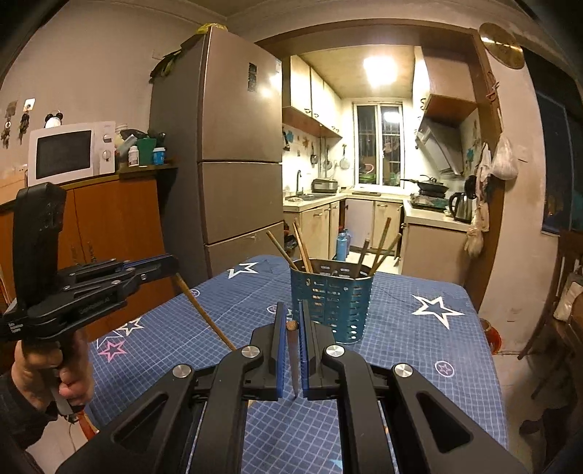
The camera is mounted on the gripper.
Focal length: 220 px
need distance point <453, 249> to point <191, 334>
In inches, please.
61.0 inches
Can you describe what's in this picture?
A robot gripper reaches over a table with a blue star-patterned cloth, where a dark teal holder contains several wooden-handled utensils, with a kitchen and a tall fridge in the background.
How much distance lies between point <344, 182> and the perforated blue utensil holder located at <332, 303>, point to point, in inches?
126.0 inches
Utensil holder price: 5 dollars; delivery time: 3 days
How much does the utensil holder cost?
5 dollars
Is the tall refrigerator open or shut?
It is shut.
